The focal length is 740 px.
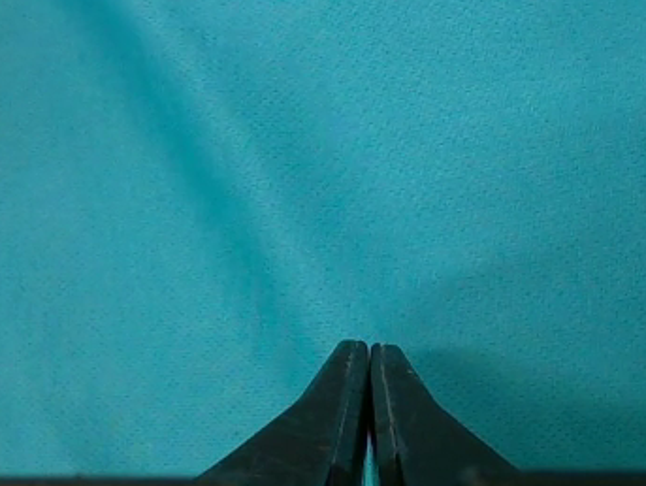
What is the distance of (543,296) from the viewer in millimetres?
158

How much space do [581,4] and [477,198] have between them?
4.9 centimetres

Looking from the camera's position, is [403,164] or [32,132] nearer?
[403,164]

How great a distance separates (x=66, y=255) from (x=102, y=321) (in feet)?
0.075

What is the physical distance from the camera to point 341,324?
0.175 meters

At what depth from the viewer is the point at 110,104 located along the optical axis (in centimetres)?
21.1

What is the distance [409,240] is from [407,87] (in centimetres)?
3.7

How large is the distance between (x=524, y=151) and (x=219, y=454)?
103 mm

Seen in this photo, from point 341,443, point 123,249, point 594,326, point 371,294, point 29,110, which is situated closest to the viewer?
point 341,443

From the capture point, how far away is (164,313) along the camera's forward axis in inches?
7.70

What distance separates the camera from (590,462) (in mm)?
149

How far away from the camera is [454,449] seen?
88mm

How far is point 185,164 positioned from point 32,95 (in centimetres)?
6.0

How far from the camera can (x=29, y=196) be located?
0.219 metres

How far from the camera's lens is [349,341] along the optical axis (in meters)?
0.156

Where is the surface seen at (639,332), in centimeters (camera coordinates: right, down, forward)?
(6.5, 1.8, 14.9)

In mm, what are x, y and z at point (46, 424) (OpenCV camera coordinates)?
(-75, 50, 206)

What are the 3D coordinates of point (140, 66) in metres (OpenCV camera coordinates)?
(-0.050, -0.048, 0.208)

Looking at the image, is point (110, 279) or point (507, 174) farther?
point (110, 279)

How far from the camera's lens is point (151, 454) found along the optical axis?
7.55 inches

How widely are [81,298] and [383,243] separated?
0.088 meters

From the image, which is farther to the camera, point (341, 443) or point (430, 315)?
point (430, 315)

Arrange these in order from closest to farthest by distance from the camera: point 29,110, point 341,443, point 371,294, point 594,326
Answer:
point 341,443, point 594,326, point 371,294, point 29,110
